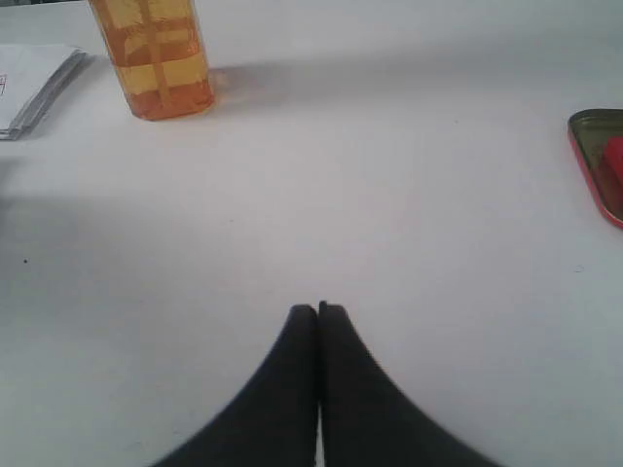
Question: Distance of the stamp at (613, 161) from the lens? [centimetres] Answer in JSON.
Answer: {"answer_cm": 34.0}

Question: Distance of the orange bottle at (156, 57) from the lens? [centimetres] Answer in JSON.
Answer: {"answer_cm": 38.8}

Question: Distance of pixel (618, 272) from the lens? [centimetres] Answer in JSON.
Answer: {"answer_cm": 27.7}

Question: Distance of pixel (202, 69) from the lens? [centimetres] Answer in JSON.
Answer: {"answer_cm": 41.3}

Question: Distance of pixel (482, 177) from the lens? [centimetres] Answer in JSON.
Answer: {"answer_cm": 34.6}

